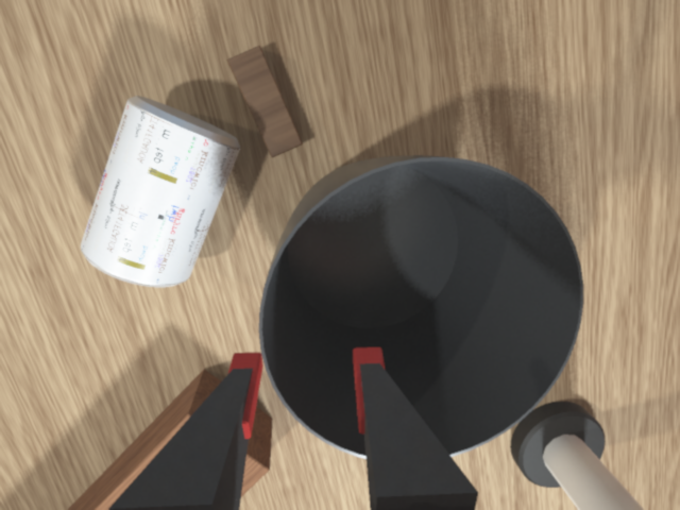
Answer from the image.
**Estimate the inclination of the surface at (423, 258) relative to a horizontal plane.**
0 degrees

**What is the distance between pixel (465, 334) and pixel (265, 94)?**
228 mm

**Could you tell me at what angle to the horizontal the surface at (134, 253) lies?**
6 degrees

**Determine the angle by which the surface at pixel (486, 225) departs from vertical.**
6 degrees

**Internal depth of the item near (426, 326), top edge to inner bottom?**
147 mm

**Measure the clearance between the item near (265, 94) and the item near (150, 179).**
18 mm

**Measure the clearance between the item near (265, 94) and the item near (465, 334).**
28 mm

